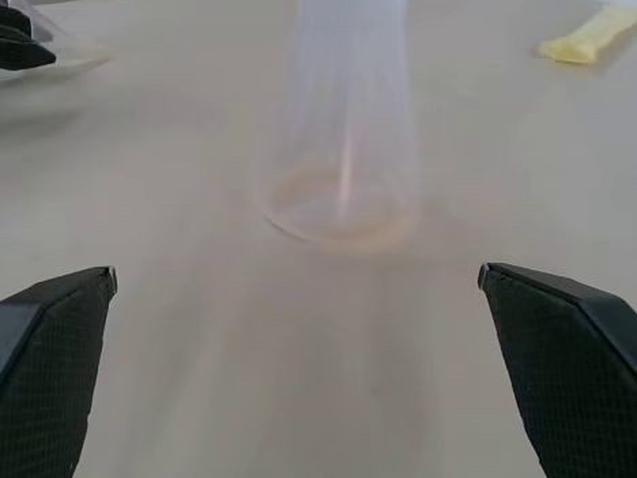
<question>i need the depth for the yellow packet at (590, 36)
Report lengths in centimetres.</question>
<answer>Looks like 53.1 cm.</answer>
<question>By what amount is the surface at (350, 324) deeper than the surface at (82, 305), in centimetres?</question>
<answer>My estimate is 12.8 cm.</answer>
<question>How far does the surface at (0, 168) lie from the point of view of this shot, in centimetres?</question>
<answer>Approximately 30.1 cm.</answer>
